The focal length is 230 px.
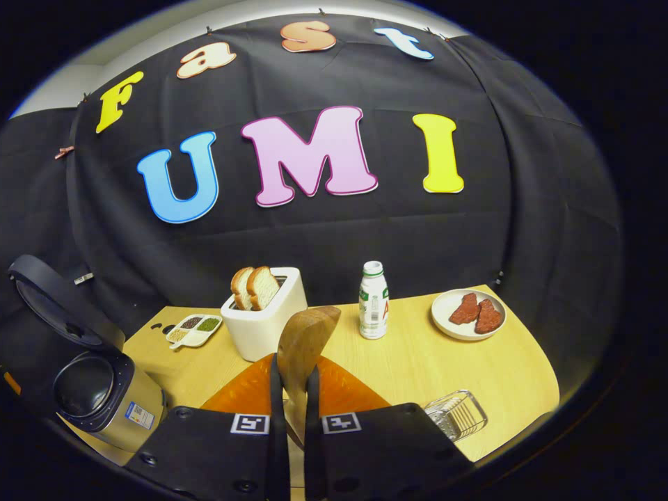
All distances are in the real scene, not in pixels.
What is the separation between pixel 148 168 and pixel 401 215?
0.886m

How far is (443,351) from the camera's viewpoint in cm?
39.7

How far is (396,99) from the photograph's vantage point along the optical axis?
0.564m

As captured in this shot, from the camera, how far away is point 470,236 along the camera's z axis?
0.723 m

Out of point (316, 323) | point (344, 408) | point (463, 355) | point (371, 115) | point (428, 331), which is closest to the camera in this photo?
point (344, 408)

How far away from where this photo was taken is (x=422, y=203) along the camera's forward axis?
2.227 ft

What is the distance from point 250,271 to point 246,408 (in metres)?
0.406

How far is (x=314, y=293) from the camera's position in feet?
2.461

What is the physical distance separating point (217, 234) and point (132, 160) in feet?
1.647

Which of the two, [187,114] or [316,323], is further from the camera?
[187,114]

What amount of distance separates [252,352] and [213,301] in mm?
430

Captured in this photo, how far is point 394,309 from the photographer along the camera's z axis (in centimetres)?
59.1

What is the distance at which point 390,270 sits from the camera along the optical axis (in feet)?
2.432

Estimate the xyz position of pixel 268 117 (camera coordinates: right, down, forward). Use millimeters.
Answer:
(-178, -468, 552)

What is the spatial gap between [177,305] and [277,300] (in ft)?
1.860

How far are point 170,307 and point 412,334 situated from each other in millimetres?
840

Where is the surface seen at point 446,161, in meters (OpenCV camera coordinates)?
(0.397, -0.335, 0.639)

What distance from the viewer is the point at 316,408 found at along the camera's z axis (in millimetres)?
65

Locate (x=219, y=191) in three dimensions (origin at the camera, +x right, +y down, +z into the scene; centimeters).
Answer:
(-34.9, -21.4, 61.3)

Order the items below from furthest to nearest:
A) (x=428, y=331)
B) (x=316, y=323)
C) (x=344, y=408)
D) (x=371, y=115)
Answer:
(x=371, y=115), (x=428, y=331), (x=316, y=323), (x=344, y=408)

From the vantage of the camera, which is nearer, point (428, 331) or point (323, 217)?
point (428, 331)

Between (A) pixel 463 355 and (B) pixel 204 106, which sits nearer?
(A) pixel 463 355

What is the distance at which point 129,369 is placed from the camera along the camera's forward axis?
193 mm
